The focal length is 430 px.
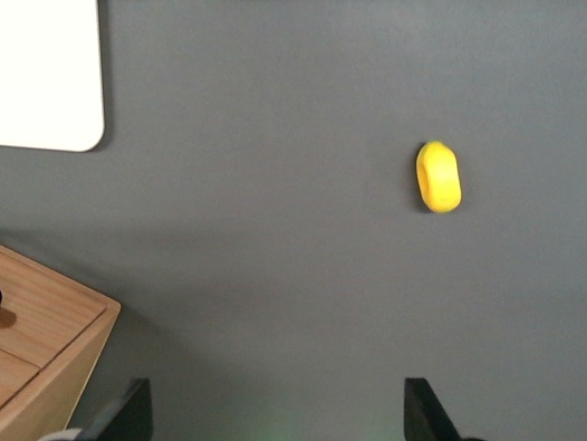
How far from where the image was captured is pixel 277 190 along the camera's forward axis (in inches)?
21.46

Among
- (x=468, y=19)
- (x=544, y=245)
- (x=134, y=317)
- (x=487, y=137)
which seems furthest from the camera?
(x=134, y=317)

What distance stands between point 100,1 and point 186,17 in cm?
9.7

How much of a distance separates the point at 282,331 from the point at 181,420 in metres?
0.22

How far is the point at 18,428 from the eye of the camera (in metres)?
0.40

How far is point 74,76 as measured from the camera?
0.51m

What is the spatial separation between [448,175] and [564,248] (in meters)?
0.21

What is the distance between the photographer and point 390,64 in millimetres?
503

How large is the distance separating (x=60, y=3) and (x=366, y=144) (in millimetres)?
383

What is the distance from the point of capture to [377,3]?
487 millimetres

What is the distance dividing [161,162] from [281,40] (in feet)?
0.67

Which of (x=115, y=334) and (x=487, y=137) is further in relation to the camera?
(x=115, y=334)

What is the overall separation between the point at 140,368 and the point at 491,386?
1.695 feet

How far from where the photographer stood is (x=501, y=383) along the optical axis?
24.22 inches

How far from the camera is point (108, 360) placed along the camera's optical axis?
2.017 feet

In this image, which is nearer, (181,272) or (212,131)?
(212,131)

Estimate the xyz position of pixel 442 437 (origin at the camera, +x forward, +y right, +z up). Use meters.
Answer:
(0.101, 0.036, -0.053)

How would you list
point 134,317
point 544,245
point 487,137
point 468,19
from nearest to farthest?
point 468,19 → point 487,137 → point 544,245 → point 134,317

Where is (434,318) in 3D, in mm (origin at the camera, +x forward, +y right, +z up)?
(588, 196, -137)

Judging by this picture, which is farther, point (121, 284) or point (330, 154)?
point (121, 284)

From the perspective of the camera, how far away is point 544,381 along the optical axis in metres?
0.61

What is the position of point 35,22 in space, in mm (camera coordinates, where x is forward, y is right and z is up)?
(498, -293, 224)

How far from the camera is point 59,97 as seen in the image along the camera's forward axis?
519mm
